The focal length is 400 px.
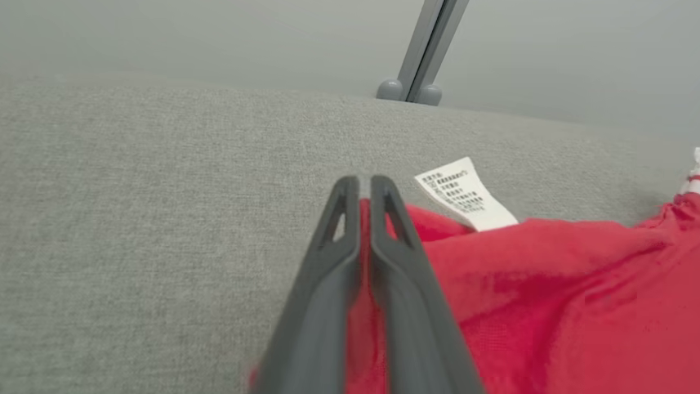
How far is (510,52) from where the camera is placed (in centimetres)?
61.4

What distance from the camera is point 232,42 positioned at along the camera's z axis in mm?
547

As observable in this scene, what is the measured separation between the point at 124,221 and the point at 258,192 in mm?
61

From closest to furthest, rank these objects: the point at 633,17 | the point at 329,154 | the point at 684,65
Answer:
the point at 329,154, the point at 633,17, the point at 684,65

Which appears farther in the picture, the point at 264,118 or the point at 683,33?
the point at 683,33

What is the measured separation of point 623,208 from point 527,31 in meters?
0.421

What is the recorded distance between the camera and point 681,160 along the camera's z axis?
376 millimetres

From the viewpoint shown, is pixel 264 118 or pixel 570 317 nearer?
pixel 570 317

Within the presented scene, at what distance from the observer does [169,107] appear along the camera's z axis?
10.21 inches

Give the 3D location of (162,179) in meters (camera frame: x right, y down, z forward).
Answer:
(-0.094, -0.009, 0.204)

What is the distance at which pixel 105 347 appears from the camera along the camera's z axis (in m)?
0.143

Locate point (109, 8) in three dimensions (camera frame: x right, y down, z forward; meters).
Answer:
(-0.304, -0.237, 0.495)

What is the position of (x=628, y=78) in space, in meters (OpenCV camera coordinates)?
(0.505, -0.214, 0.671)

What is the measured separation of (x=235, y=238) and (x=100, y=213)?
5.9 centimetres

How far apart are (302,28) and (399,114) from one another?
302 mm

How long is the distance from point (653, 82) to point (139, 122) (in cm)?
83.5

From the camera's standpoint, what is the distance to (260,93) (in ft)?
1.006

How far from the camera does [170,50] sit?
21.40 inches

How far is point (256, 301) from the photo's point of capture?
16.6 cm

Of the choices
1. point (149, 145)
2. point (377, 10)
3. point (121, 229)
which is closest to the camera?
point (121, 229)

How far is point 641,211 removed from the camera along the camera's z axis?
0.906 ft

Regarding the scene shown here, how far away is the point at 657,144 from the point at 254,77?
0.521 metres

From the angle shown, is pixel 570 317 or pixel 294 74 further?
pixel 294 74
